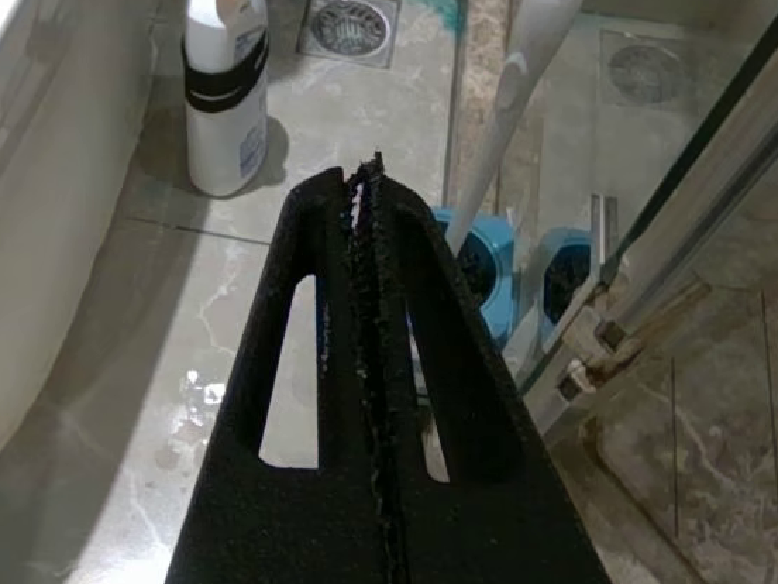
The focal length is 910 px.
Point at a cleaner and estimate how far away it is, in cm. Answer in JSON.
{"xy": [224, 72], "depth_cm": 70.6}
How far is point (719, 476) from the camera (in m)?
0.708
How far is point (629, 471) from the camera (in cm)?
71.3
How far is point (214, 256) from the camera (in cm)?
82.2
